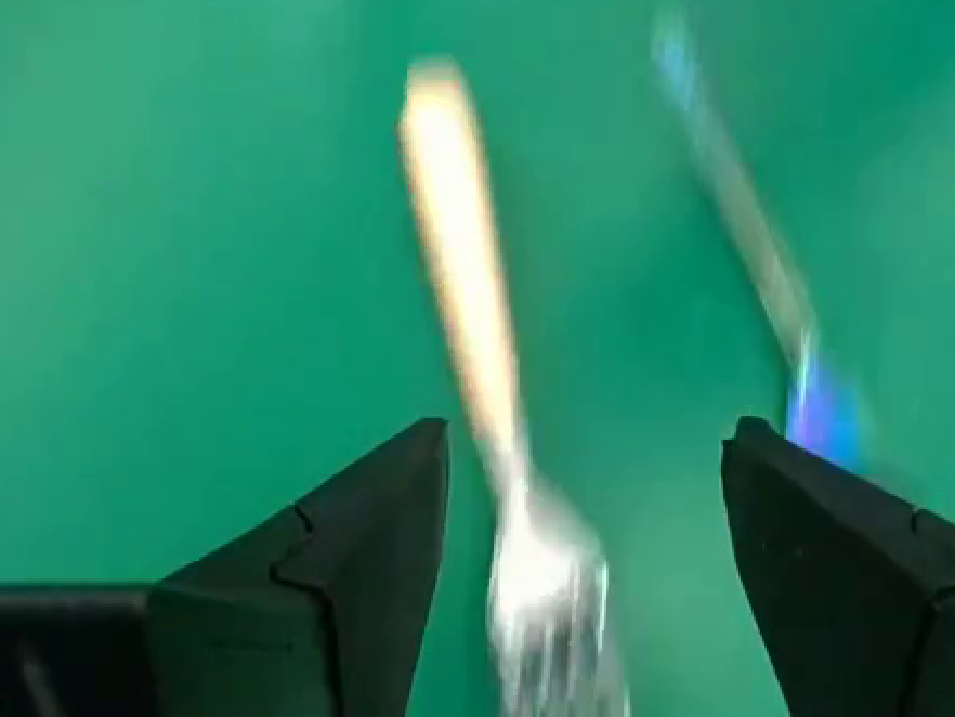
The approach depth from the fingertips to the blue fork located at column 750, row 222 is about 0.135 m.
The cream fork located at column 471, row 306 is positioned to the gripper's left.
The blue fork located at column 750, row 222 lies to the gripper's right.
Relative to where the jaws point in the wrist view, the blue fork located at column 750, row 222 is 0.007 m up.
Along the tool axis, the cream fork located at column 471, row 306 sits beyond the tool tip by 0.095 m.
